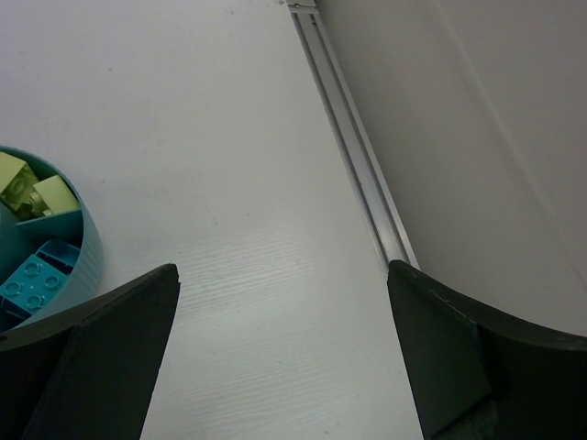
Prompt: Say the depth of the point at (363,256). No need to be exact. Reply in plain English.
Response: The point at (363,256) sits 43 cm from the camera.

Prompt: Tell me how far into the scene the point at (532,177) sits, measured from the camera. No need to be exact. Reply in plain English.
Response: The camera sees the point at (532,177) at a depth of 34 cm.

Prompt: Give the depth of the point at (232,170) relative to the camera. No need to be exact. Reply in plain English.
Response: The depth at the point at (232,170) is 42 cm.

